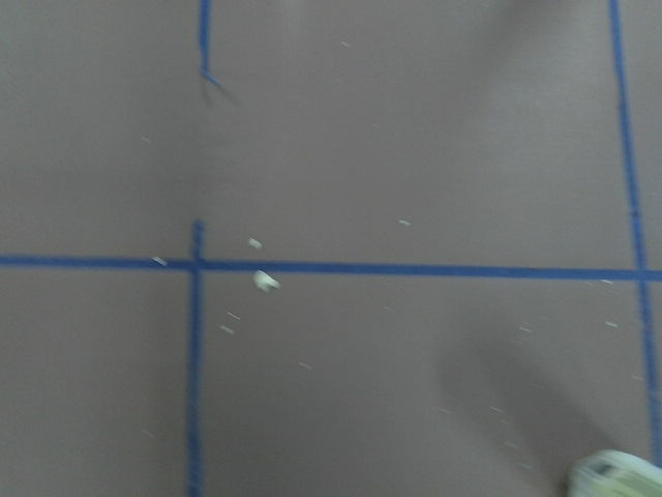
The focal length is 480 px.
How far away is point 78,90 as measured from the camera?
0.433 meters

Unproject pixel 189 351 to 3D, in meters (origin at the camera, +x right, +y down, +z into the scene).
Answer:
(-0.121, 0.086, 0.410)

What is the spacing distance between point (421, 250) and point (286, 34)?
9.23 inches

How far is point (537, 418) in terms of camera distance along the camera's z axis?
0.415 metres

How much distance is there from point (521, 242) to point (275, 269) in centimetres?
22.2

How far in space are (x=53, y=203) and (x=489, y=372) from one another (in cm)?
41.0

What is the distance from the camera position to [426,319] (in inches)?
16.60

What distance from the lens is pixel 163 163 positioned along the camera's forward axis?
0.428 meters

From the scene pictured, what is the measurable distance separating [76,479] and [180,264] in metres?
0.196

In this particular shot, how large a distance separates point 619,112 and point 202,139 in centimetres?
38.8

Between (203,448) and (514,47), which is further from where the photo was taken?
(514,47)

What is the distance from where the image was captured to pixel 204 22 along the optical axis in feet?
1.446

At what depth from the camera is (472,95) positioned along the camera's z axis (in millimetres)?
447

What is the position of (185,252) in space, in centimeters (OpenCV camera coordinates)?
(-12.7, 0.1, 41.9)

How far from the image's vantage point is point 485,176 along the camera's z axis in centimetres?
43.9

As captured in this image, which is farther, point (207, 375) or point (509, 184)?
point (509, 184)

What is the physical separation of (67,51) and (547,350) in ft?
1.669

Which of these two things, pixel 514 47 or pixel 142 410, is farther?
pixel 514 47

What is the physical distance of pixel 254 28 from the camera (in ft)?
1.456

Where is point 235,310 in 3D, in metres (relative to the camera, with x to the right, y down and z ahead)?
(-0.083, 0.052, 0.417)

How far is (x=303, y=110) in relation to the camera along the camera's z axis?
0.438 meters
